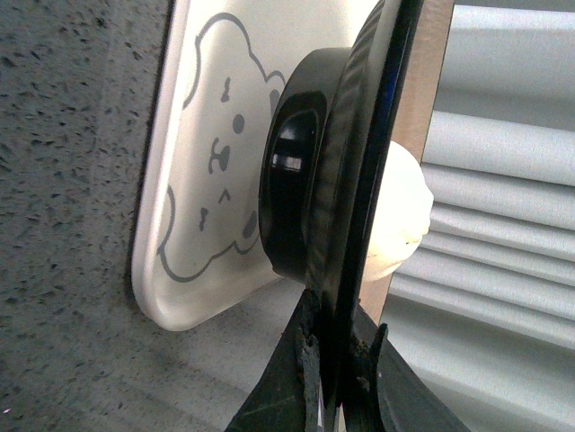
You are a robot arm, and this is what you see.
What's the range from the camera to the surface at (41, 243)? Its depth is about 0.094 m.
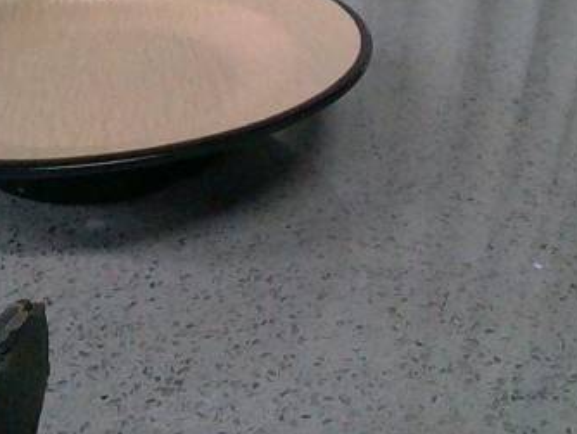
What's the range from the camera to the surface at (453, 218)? Its depth is about 0.255 m.
